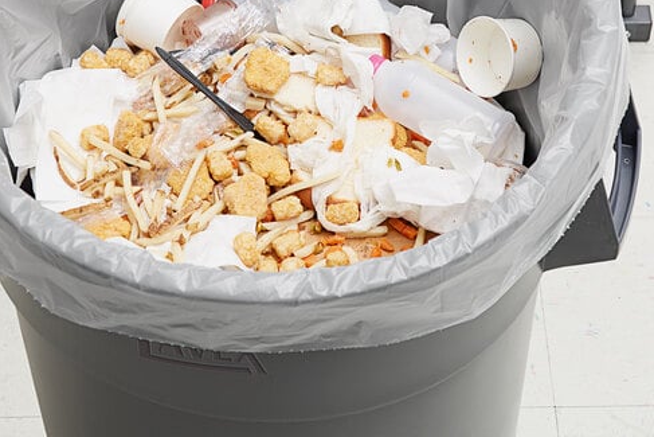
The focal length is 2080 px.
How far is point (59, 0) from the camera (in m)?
2.13
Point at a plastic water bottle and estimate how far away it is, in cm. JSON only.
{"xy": [438, 105], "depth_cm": 202.7}
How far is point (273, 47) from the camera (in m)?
2.12
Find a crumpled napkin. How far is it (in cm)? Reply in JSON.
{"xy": [67, 118], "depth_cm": 205.7}
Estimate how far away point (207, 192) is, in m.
1.98
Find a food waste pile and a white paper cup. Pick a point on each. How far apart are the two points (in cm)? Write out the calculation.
Food waste pile: at (300, 152), depth ~ 199.4 cm
White paper cup: at (155, 14), depth ~ 212.4 cm
Difference in the image plane ~ 19.7 cm
Depth difference = 212.4 - 199.4 = 13.0 cm
Straight-line distance = sqrt(difference in the image plane**2 + depth difference**2) = sqrt(19.7**2 + 13.0**2) = 23.6 cm
